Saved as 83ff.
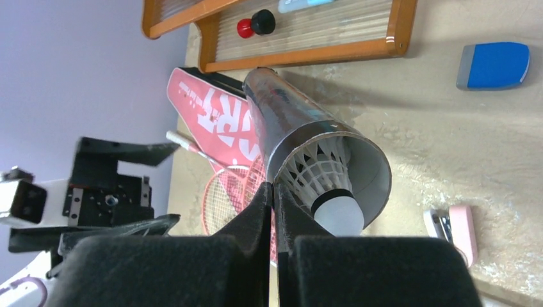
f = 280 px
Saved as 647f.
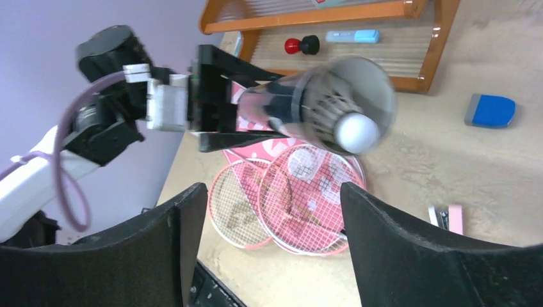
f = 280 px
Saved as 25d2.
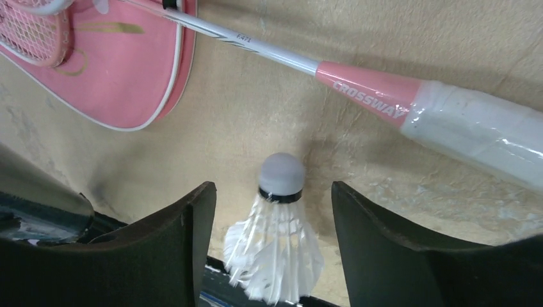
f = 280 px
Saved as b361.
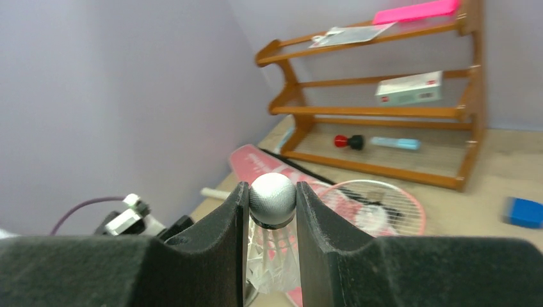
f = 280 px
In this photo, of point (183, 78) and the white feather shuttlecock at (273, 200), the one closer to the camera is the white feather shuttlecock at (273, 200).
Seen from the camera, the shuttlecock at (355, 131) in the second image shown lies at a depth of 18 centimeters.
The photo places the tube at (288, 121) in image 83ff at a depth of 18 centimeters.
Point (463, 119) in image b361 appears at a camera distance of 46 centimeters.
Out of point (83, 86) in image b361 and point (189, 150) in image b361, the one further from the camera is point (189, 150) in image b361.
